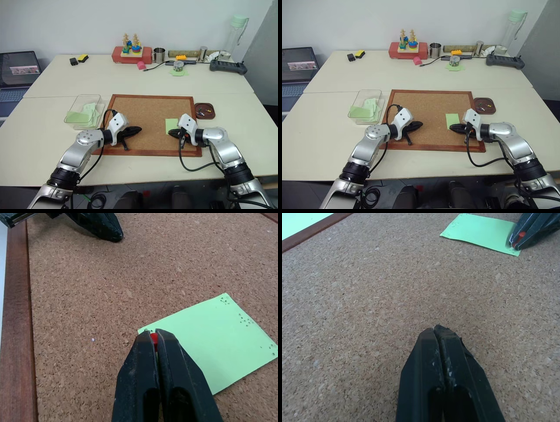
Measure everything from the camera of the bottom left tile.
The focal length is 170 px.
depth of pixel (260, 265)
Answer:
14.7 centimetres
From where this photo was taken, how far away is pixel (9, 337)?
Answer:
10.7 centimetres
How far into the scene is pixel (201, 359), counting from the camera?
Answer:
10.0 centimetres
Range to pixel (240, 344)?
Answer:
10.5 centimetres
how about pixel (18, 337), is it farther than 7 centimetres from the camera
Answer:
yes
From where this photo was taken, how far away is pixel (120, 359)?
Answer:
10.1 centimetres
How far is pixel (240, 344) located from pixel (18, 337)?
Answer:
14.0 centimetres
